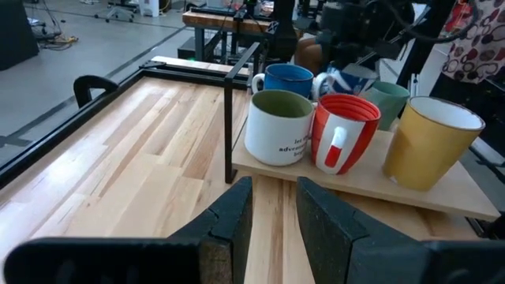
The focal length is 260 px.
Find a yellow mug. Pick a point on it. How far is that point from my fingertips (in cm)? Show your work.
Where the fingertips would meet: pixel (277, 188), depth: about 11.0 cm
Yellow mug: pixel (439, 129), depth: about 32.0 cm
Forward = object depth - fingertip depth = 32.0 - 11.0 = 21.0 cm
Right of the fingertips: about 22.4 cm
Down from the fingertips: about -3.7 cm
Straight-line distance = sqrt(forward^2 + right^2 + down^2) = sqrt(21.0^2 + 22.4^2 + (-3.7)^2) = 30.9 cm
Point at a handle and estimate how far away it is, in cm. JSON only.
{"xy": [339, 139], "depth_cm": 32.6}
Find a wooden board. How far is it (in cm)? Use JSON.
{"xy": [456, 196], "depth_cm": 38.6}
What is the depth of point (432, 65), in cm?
287.8
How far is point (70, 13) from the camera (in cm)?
462.7
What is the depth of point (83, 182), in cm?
39.0
